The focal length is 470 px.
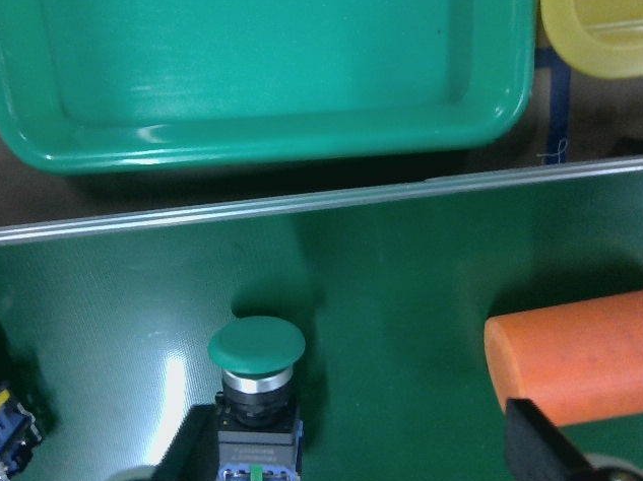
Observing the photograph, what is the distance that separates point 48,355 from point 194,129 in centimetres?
12.5

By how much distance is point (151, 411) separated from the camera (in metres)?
0.22

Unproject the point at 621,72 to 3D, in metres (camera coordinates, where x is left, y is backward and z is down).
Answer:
(-0.134, -0.210, -0.075)

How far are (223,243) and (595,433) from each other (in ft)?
0.63

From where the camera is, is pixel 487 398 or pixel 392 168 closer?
pixel 487 398

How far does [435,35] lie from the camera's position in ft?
0.76

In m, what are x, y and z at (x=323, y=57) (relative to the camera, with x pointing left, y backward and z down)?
(-0.001, -0.234, -0.091)

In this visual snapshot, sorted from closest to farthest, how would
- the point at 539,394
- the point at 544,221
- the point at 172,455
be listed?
the point at 172,455
the point at 539,394
the point at 544,221

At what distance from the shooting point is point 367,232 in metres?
0.19

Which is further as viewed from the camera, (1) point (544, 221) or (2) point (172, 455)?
(1) point (544, 221)

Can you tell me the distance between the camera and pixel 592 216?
190 mm

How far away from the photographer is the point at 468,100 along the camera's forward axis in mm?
234

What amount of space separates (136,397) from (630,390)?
0.661ft

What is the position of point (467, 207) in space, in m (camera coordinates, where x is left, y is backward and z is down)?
(-0.059, -0.189, -0.013)

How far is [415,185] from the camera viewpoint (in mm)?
197

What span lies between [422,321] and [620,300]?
7.7 centimetres

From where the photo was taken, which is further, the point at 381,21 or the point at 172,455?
the point at 381,21

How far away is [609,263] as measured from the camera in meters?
0.20

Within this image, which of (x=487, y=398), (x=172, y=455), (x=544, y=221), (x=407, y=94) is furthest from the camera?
(x=407, y=94)

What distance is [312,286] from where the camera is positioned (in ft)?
0.65

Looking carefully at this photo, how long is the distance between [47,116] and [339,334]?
0.585ft

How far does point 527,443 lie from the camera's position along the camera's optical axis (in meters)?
0.13
